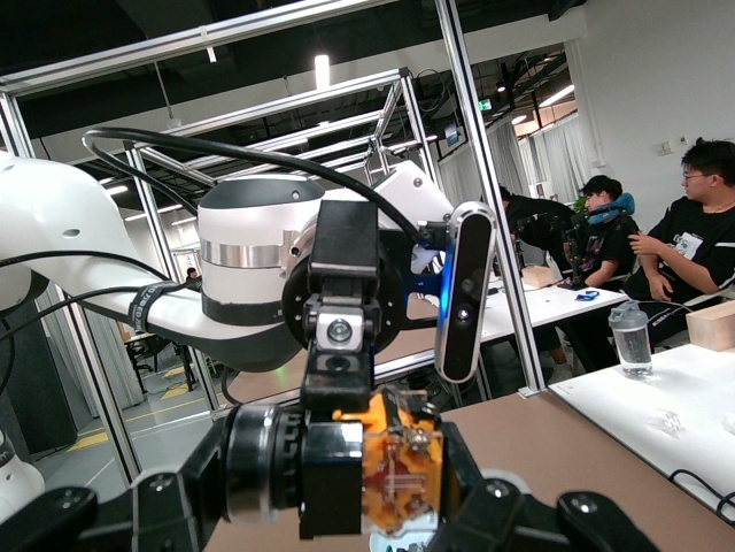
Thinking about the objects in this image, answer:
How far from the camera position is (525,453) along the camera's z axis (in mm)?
997

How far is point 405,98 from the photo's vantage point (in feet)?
6.107

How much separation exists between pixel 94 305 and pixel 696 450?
1.048 meters

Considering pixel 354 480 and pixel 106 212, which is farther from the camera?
pixel 106 212

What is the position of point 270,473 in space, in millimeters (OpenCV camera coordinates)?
(-28, 54, 123)

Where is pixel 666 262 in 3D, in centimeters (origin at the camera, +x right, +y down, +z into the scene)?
(149.6, -7.6, 222.4)

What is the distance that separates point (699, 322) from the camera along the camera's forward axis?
1.276 metres

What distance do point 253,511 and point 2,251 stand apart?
1.355 ft

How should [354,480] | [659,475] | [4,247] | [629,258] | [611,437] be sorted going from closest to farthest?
[354,480]
[4,247]
[659,475]
[611,437]
[629,258]

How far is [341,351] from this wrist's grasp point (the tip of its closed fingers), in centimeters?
3.3

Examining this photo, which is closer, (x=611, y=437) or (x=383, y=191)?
(x=383, y=191)

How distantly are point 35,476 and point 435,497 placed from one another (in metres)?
0.716

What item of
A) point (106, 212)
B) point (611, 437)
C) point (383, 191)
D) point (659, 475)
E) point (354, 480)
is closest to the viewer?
point (354, 480)

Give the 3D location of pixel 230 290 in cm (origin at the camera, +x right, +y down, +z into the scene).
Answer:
(-9.8, 0.9, 31.2)

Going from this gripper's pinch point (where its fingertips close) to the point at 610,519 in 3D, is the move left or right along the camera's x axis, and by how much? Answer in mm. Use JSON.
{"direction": "right", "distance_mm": 64}

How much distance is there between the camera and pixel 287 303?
0.833 ft

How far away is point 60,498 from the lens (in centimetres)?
10.5

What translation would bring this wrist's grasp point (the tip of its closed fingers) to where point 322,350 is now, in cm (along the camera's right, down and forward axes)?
(-0.7, -3.3, 0.2)

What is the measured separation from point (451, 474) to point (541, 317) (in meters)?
2.038

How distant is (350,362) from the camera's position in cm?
15.8

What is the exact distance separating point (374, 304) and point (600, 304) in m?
2.090

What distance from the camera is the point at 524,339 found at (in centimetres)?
125.6

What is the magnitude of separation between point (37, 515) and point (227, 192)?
0.763ft

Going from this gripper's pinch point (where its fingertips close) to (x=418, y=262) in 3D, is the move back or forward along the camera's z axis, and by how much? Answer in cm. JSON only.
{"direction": "forward", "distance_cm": 9.3}

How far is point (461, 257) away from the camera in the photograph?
0.248 metres

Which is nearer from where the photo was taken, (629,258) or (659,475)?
(659,475)

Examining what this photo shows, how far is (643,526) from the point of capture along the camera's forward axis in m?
0.718
